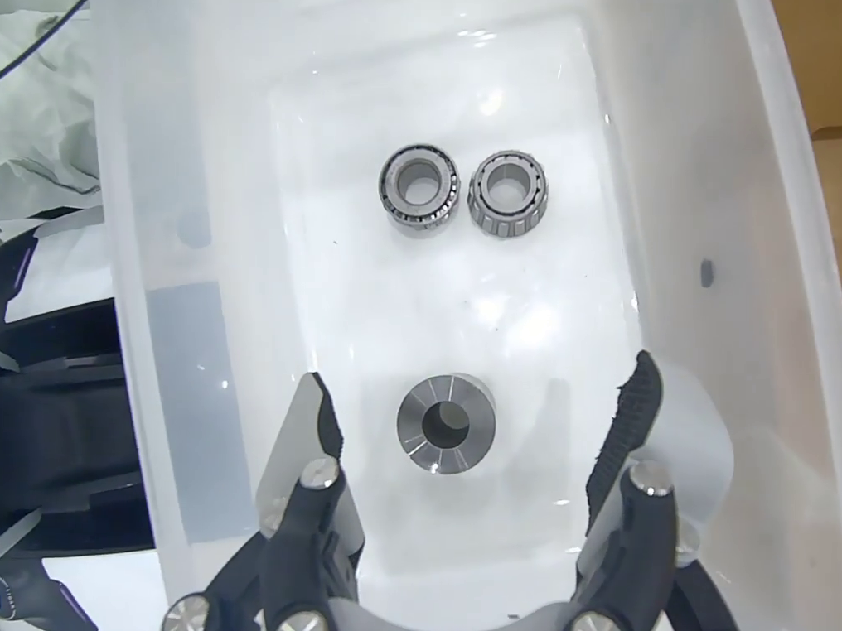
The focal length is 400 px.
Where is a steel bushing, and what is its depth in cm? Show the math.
Pixel: (508, 185)
Endpoints: (508, 151), (508, 237)
Size in pixels = 237 - 151 = 86 px
Real size: about 3.9 cm
Distance = focal length * real size / size in pixels = 400 * 3.9 / 86 = 18.1 cm
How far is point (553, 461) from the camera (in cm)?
19.5
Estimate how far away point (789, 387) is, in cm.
10.7
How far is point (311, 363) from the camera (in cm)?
20.3
